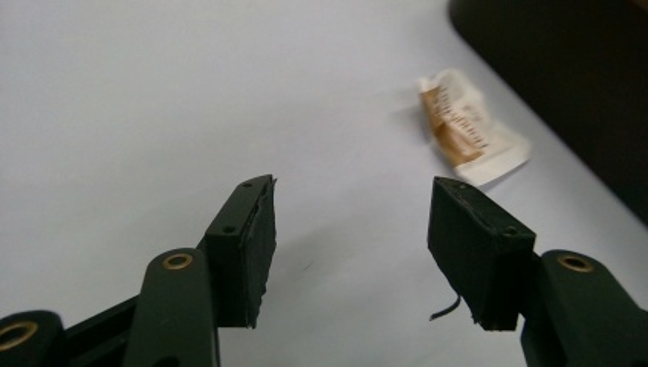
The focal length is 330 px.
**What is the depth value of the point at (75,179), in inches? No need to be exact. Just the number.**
5

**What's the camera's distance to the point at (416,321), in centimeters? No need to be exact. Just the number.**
12

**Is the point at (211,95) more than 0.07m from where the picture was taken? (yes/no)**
Yes.

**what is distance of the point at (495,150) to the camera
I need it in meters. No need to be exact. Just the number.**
0.16

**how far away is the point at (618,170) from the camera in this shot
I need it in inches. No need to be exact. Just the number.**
6

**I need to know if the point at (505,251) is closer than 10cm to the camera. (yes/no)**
Yes.

